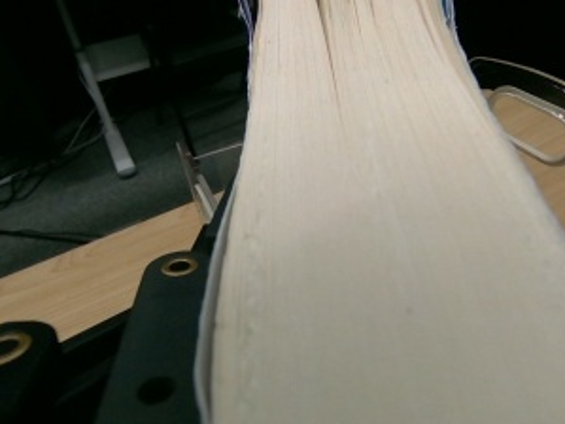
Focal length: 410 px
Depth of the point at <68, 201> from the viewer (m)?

1.53 m

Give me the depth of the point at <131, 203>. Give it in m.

1.49 m

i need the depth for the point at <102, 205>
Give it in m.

1.49 m

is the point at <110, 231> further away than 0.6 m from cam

yes

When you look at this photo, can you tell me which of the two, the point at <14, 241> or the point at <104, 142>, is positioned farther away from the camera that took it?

the point at <104, 142>

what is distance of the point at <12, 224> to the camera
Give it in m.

1.46 m

